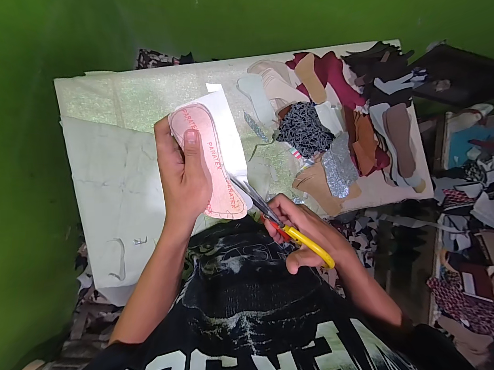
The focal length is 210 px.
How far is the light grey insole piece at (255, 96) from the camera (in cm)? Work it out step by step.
Opposite edges: (244, 74), (274, 121)
Real span ≈ 19.1 cm
Span in pixels = sqrt((274 - 244)^2 + (121 - 74)^2) = 56 px
Distance from the camera = focal length * real span / span in pixels = 210 * 19.1 / 56 = 71.6 cm
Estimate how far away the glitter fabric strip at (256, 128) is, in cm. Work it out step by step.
Opposite edges: (243, 112), (268, 141)
Real span ≈ 13.3 cm
Span in pixels = sqrt((268 - 243)^2 + (141 - 112)^2) = 38 px
Distance from the camera = focal length * real span / span in pixels = 210 * 13.3 / 38 = 73.5 cm
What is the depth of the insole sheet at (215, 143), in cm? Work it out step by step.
Opposite edges: (194, 99), (236, 219)
Real span ≈ 16.0 cm
Span in pixels = sqrt((236 - 194)^2 + (219 - 99)^2) = 127 px
Distance from the camera = focal length * real span / span in pixels = 210 * 16.0 / 127 = 26.5 cm
